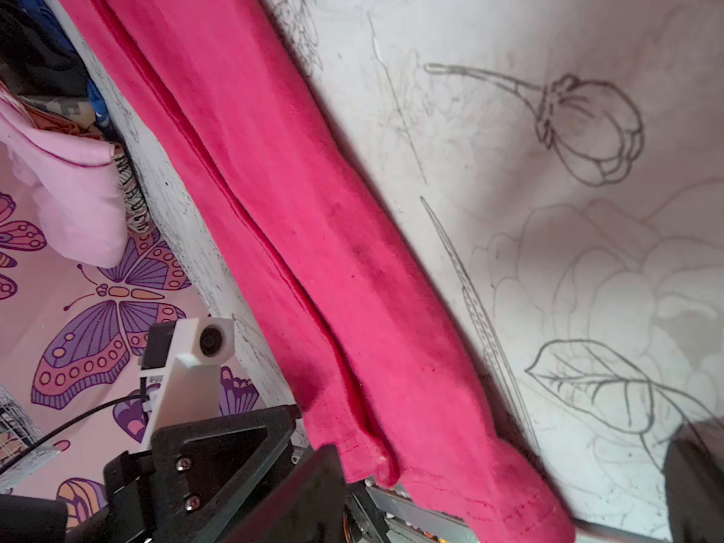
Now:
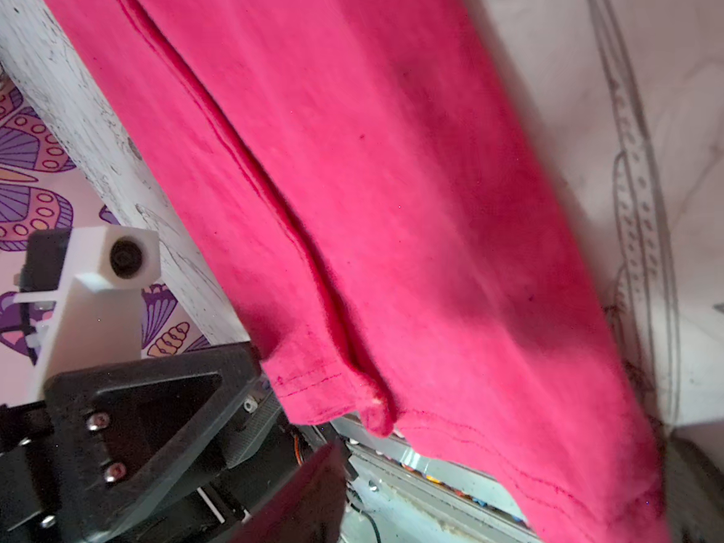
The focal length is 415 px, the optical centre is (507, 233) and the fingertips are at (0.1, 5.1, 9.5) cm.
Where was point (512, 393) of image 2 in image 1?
[452, 438]
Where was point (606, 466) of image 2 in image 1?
[498, 478]
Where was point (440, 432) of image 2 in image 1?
[427, 485]
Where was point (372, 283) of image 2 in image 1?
[373, 368]
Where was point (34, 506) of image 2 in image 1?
[140, 527]
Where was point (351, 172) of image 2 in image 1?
[351, 296]
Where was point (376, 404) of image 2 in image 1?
[383, 461]
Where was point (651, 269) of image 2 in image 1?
[494, 349]
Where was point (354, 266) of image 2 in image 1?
[362, 356]
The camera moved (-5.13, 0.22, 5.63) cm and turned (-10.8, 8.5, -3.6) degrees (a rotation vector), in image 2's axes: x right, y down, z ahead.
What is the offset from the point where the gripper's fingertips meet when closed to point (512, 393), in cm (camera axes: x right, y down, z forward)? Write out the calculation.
Match in image 1: (452, 438)
Lens distortion: small
With the camera's turn undone = (452, 438) rotated by (10.8, -8.5, 3.6) degrees = (384, 347)
Parallax in x = 384 - 512 = -128 px
Pixels from centre = 384 - 507 = -123 px
Depth = (focal length · move right - pixels from centre · move ahead) / parallax = (415 · (-5.13) - (-123) · 5.63) / (-128) = (-2128.95 - (-692.49)) / (-128) = -1436.46 / (-128) = 11.2 cm
Right of the camera ≈ 0.1 cm
Down from the camera ≈ 4.0 cm
Offset = (right, down, depth) - fingertips = (0.1, 4.0, 11.2) - (0.1, 5.1, 9.5) = (0.0, -1.1, 1.7) cm
Would the fingertips close on that exact spot? no
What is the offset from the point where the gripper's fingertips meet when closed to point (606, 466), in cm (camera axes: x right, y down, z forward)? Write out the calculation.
Match in image 1: (498, 478)
Lens distortion: small
With the camera's turn undone = (498, 478) rotated by (10.8, -8.5, 3.6) degrees = (427, 382)
Parallax in x = 427 - 606 = -179 px
Pixels from centre = 427 - 507 = -80 px
Depth = (focal length · move right - pixels from centre · move ahead) / parallax = (415 · (-5.13) - (-80) · 5.63) / (-179) = (-2128.95 - (-450.4)) / (-179) = -1678.55 / (-179) = 9.4 cm
Right of the camera ≈ 2.3 cm
Down from the camera ≈ 4.9 cm
Offset = (right, down, depth) - fingertips = (2.3, 4.9, 9.4) - (0.1, 5.1, 9.5) = (2.2, -0.2, -0.1) cm
Would the fingertips close on that exact spot? maybe
